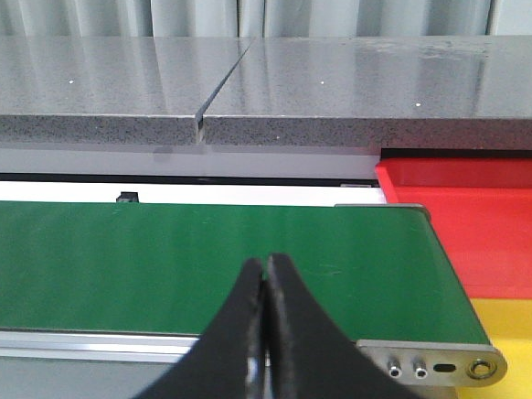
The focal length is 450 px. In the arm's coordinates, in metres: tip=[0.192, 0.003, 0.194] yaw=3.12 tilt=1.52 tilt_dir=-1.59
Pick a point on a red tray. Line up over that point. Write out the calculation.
Red tray: at (484, 225)
Going straight down, the gripper lands: below the image
Gap right in the image ≈ 0.227 m
Gap up in the image ≈ 0.331 m
Image right, in the arm's axes = (cos(yaw), sin(yaw)) = (cos(3.12), sin(3.12)) = (-1.000, 0.022)
Image up, in the arm's axes = (-sin(yaw), cos(yaw)) = (-0.022, -1.000)
Move = gap right * image right + gap up * image up = 0.227 * (-1.000, 0.022) + 0.331 * (-0.022, -1.000) = (-0.234, -0.326) m
Goal = tip + move = (0.192, 0.003) + (-0.234, -0.326) = (-0.042, -0.323) m
Distance to move = sqrt((-0.234)^2 + (-0.326)^2) = 0.401 m
Lined up before the move (within 0.02 m)? 0.401 >= 0.02, so no
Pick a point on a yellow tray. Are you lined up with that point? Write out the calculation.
Yellow tray: at (520, 345)
Going straight down, the gripper lands: below the image
Gap right in the image ≈ 0.180 m
Gap up in the image ≈ 0.165 m
Image right, in the arm's axes = (cos(yaw), sin(yaw)) = (cos(3.12), sin(3.12)) = (-1.000, 0.022)
Image up, in the arm's axes = (-sin(yaw), cos(yaw)) = (-0.022, -1.000)
Move = gap right * image right + gap up * image up = 0.180 * (-1.000, 0.022) + 0.165 * (-0.022, -1.000) = (-0.184, -0.161) m
Goal = tip + move = (0.192, 0.003) + (-0.184, -0.161) = (0.008, -0.158) m
Distance to move = sqrt((-0.184)^2 + (-0.161)^2) = 0.244 m
Lined up (within 0.02 m)? 0.244 >= 0.02, so no
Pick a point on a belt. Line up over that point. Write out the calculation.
Belt: at (183, 262)
Going straight down, the gripper lands: below the image
Gap right in the image ≈ -0.065 m
Gap up in the image ≈ 0.175 m
Image right, in the arm's axes = (cos(yaw), sin(yaw)) = (cos(3.12), sin(3.12)) = (-1.000, 0.022)
Image up, in the arm's axes = (-sin(yaw), cos(yaw)) = (-0.022, -1.000)
Move = gap right * image right + gap up * image up = -0.065 * (-1.000, 0.022) + 0.175 * (-0.022, -1.000) = (0.061, -0.176) m
Goal = tip + move = (0.192, 0.003) + (0.061, -0.176) = (0.253, -0.173) m
Distance to move = sqrt(0.061^2 + (-0.176)^2) = 0.186 m
Lined up before the move (within 0.02 m)? 0.186 >= 0.02, so no
